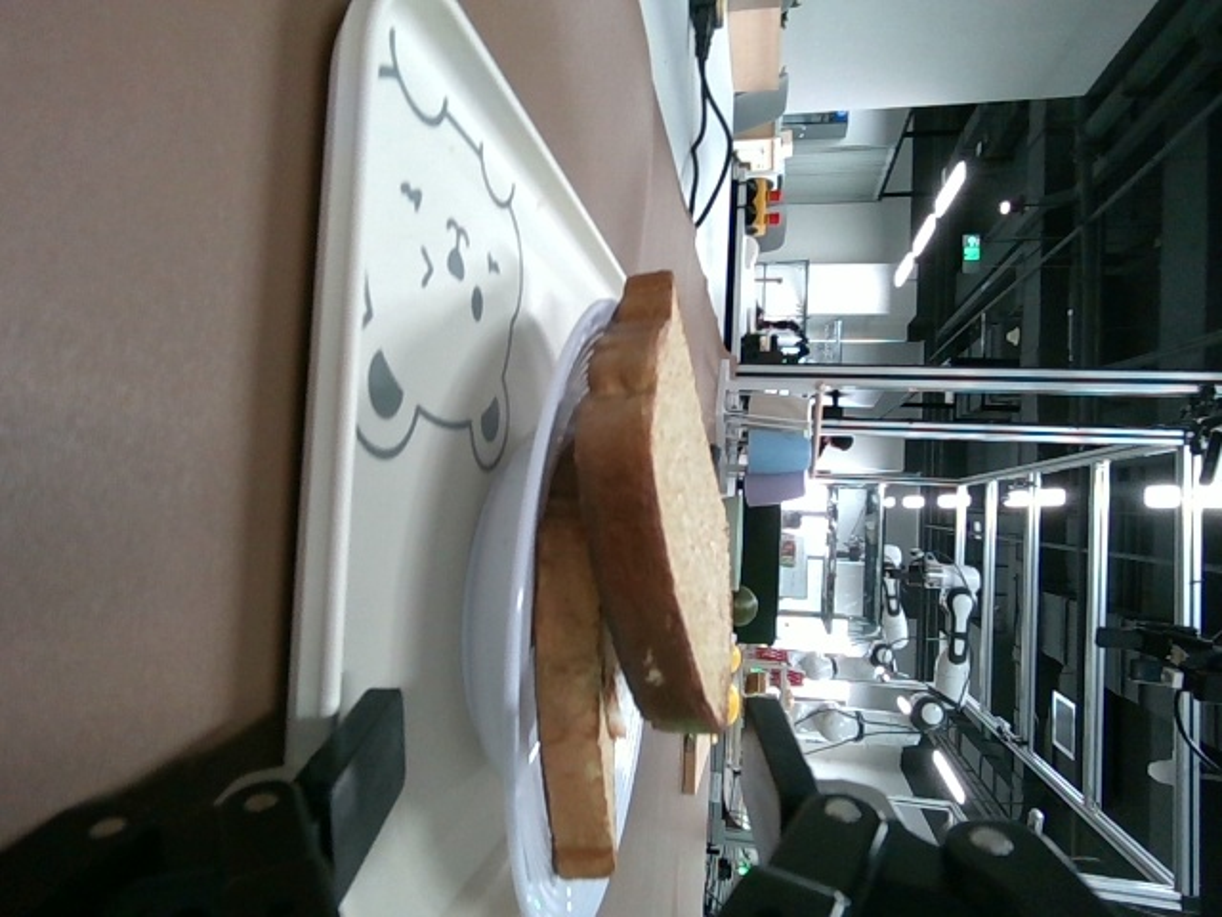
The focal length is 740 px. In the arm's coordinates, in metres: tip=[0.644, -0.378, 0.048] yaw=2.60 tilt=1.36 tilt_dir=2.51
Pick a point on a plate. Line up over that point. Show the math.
Plate: pixel (510, 740)
Spot straight below the gripper: (362, 725)
Error right in the picture ≈ 0.010 m
Error up in the picture ≈ -0.005 m
Picture right, in the arm's axes = (cos(yaw), sin(yaw)) = (cos(2.60), sin(2.60)) = (-0.857, 0.516)
Picture up, in the arm's axes = (-sin(yaw), cos(yaw)) = (-0.516, -0.857)
Move = error right × picture right + error up × picture up = 0.010 × (-0.857, 0.516) + (-0.005) × (-0.516, -0.857) = (-0.006, 0.009) m
Target = tip + move = (0.644, -0.378) + (-0.006, 0.009) = (0.638, -0.369) m
Distance to move = √((-0.006)² + 0.009²) = 0.011 m
Lined up already (within 0.02 m)? 0.011 < 0.02, so yes
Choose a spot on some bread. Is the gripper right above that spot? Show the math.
Bread: pixel (575, 673)
Spot straight below the gripper: (362, 725)
Error right in the picture ≈ 0.033 m
Error up in the picture ≈ 0.002 m
Picture right, in the arm's axes = (cos(yaw), sin(yaw)) = (cos(2.60), sin(2.60)) = (-0.857, 0.516)
Picture up, in the arm's axes = (-sin(yaw), cos(yaw)) = (-0.516, -0.857)
Move = error right × picture right + error up × picture up = 0.033 × (-0.857, 0.516) + 0.002 × (-0.516, -0.857) = (-0.029, 0.015) m
Target = tip + move = (0.644, -0.378) + (-0.029, 0.015) = (0.615, -0.363) m
Distance to move = √((-0.029)² + 0.015²) = 0.033 m
Lined up (within 0.02 m)? 0.033 ≥ 0.02, so no
